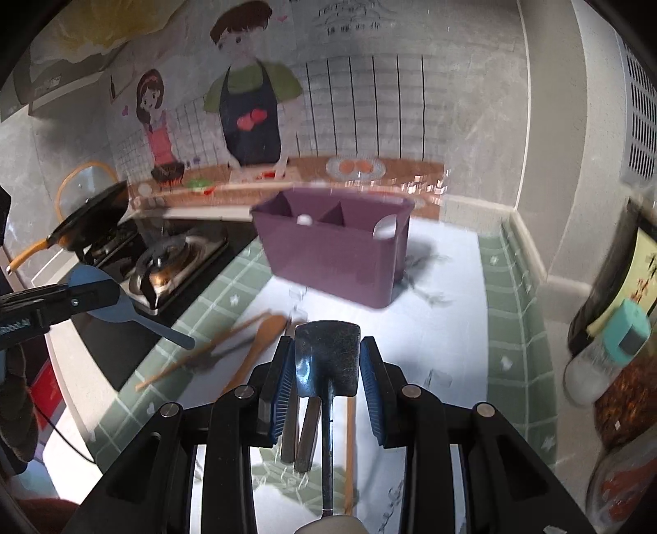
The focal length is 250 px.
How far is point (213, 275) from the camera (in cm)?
37.9
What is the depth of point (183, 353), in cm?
26.7
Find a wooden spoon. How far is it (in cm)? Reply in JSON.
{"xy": [272, 327], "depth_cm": 28.8}
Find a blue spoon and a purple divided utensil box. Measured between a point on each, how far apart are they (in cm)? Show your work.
Blue spoon: at (122, 312), depth ≈ 12.7 cm
Purple divided utensil box: at (334, 254), depth ≈ 27.1 cm
Difference across the image ≈ 15.2 cm
Depth difference = 27.1 − 12.7 = 14.4 cm
Straight-line distance = √(difference across the image² + depth difference²) = √(15.2² + 14.4²) = 20.9 cm
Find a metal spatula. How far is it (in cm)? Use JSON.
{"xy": [327, 347], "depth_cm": 12.1}
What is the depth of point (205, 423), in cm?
6.6
